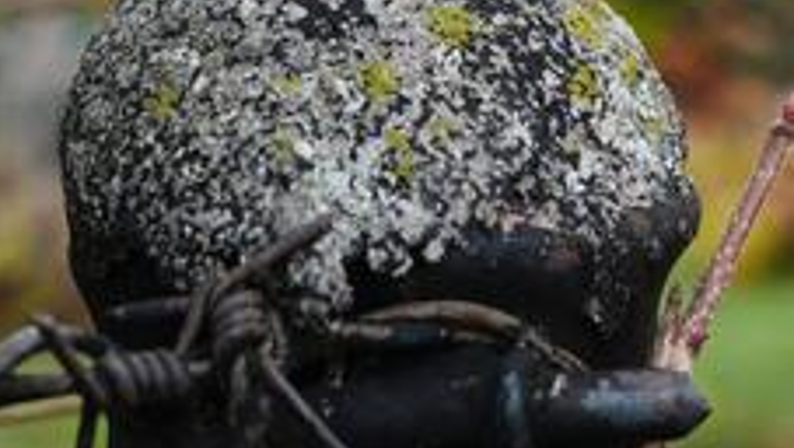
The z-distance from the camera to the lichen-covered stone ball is 24 in.
